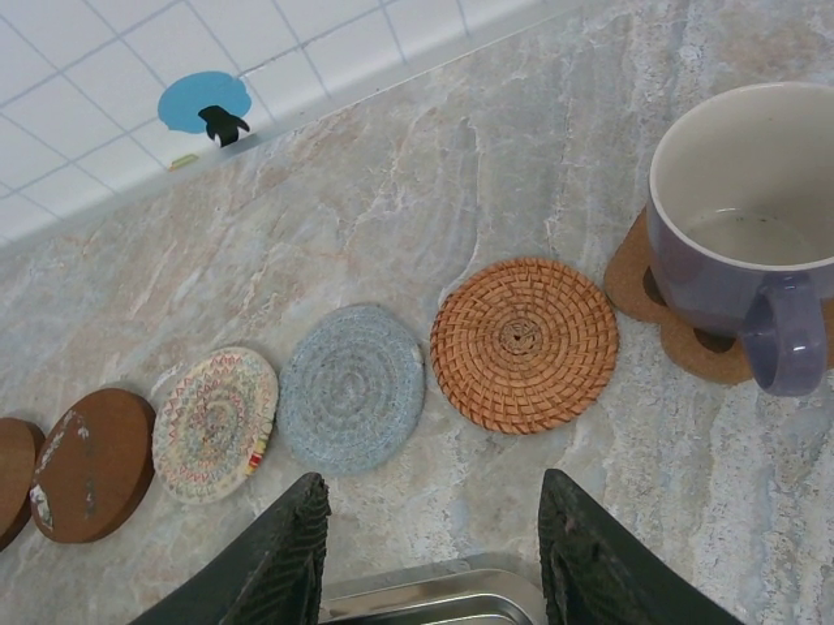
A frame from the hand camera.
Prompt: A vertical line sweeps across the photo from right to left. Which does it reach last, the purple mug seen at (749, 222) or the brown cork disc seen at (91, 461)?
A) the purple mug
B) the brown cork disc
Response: B)

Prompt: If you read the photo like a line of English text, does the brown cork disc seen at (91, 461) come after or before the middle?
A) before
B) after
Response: A)

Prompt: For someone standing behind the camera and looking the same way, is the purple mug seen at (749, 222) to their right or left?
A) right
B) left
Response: A)

